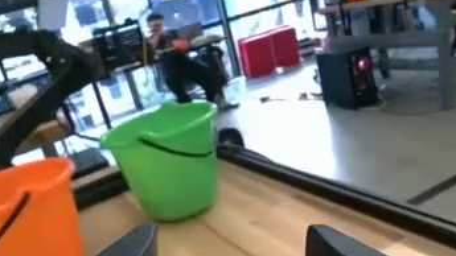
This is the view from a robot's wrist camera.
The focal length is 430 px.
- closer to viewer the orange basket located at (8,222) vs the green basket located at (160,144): orange basket
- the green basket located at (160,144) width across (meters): 0.130
